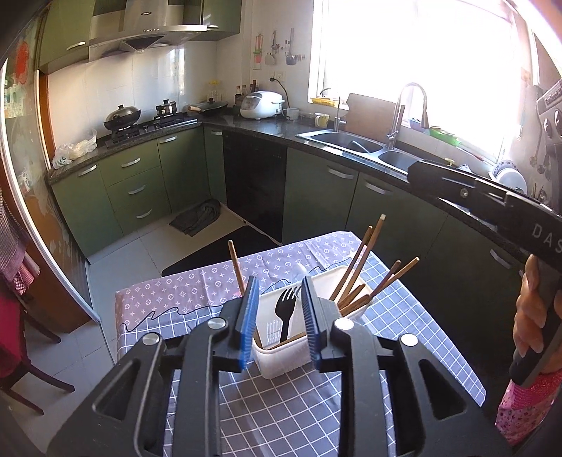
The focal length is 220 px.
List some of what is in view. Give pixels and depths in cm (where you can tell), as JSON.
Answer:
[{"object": "small table", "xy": [432, 334], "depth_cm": 32.0}, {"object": "red chair", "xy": [13, 327]}, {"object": "black fork", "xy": [286, 309], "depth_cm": 24.9}, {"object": "double sink", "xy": [351, 144], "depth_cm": 106.3}, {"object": "white slotted utensil holder", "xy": [281, 355], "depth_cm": 19.5}]

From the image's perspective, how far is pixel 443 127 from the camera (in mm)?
910

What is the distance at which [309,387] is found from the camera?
0.868 ft

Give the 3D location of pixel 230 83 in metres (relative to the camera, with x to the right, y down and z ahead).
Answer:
(-0.469, -1.407, 1.694)

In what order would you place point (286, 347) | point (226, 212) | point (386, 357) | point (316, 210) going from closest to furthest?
point (386, 357), point (286, 347), point (316, 210), point (226, 212)

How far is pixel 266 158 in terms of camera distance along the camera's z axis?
1.188 meters

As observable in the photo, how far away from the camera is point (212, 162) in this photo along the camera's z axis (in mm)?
1650

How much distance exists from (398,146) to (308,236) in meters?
0.782

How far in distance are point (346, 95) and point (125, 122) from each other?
1636 mm

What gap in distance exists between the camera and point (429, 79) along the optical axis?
0.820 meters

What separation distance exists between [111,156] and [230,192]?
968 millimetres

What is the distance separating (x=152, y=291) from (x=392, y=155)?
119.9 cm

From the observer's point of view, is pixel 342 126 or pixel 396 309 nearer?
pixel 396 309

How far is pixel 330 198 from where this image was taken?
998 mm

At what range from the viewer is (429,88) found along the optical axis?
0.852 meters

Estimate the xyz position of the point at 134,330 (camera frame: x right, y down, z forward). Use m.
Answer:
(-0.275, 0.189, 0.310)

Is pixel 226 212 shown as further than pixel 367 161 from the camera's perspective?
Yes

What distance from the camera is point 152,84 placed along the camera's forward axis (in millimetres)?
1379
